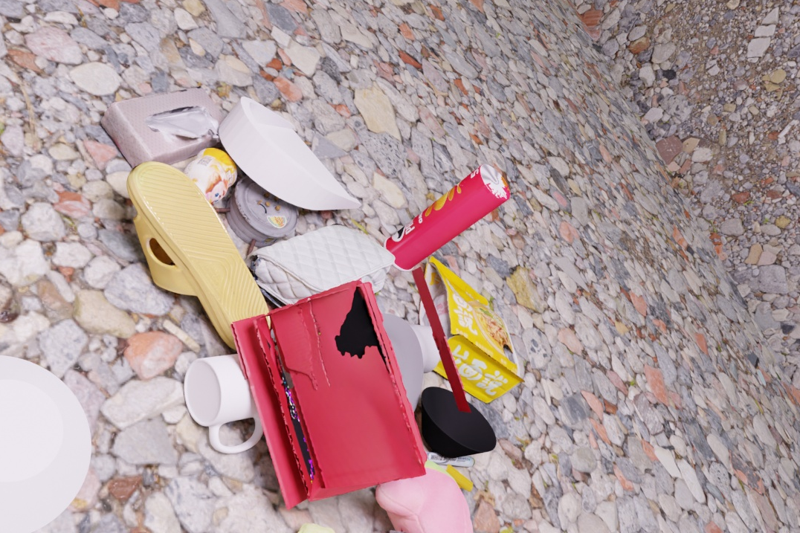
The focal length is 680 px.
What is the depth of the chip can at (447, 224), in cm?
110.5
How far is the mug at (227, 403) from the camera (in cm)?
77.4
